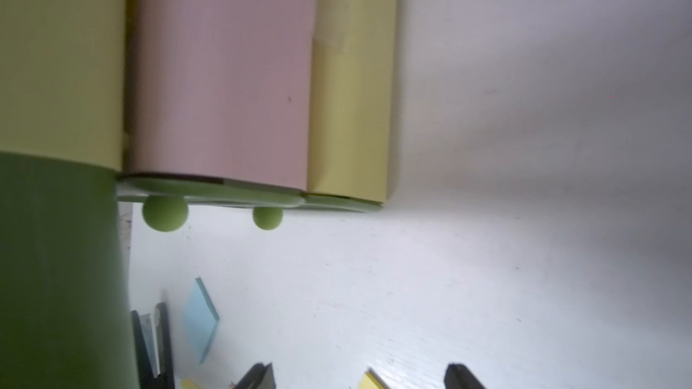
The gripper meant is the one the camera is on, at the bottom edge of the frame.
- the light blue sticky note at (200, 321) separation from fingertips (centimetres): 36
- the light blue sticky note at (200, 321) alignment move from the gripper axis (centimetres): left 21, down 19
